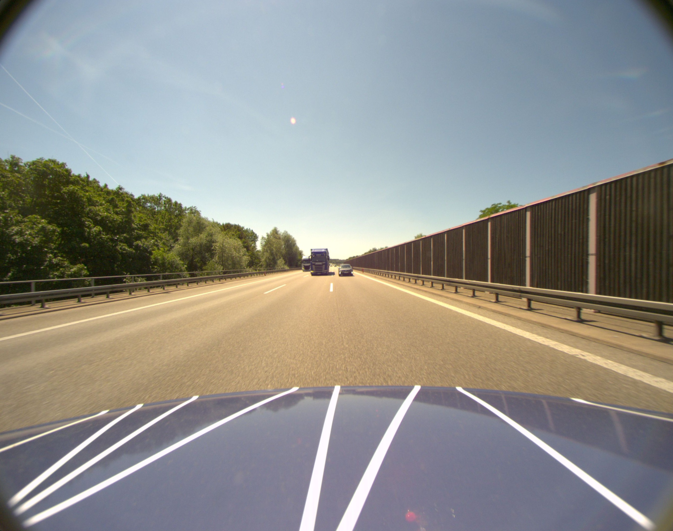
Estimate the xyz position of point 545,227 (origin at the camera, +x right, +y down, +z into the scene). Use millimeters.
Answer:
(6505, -1277, 7404)

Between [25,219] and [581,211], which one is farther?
[25,219]

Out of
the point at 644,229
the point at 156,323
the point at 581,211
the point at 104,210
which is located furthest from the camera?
the point at 104,210

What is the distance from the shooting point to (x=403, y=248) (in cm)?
2279

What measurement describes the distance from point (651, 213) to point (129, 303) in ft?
60.2

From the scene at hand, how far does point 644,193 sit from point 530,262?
10.8 feet

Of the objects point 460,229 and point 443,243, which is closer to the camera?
point 460,229

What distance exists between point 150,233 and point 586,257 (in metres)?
30.4

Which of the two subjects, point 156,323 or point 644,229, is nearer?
point 644,229

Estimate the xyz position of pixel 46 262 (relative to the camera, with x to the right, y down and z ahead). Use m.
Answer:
(-16.28, -0.32, 13.22)

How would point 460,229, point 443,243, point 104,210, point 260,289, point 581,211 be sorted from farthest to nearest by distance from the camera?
point 104,210, point 260,289, point 443,243, point 460,229, point 581,211

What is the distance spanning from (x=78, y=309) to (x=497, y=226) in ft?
57.9

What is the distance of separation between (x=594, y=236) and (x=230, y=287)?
1973 cm

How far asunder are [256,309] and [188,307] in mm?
3339

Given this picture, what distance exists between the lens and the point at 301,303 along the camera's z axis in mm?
10422

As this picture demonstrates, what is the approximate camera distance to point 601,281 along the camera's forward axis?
5888mm

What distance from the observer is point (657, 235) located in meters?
4.90

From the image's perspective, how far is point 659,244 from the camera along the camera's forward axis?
15.8 ft

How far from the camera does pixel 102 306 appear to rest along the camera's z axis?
10913 mm

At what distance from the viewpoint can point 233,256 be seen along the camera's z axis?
35.2 metres

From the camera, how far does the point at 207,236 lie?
1495 inches

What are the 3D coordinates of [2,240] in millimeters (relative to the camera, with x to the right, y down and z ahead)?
(-16673, -1381, 11766)

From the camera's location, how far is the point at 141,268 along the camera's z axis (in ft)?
68.6
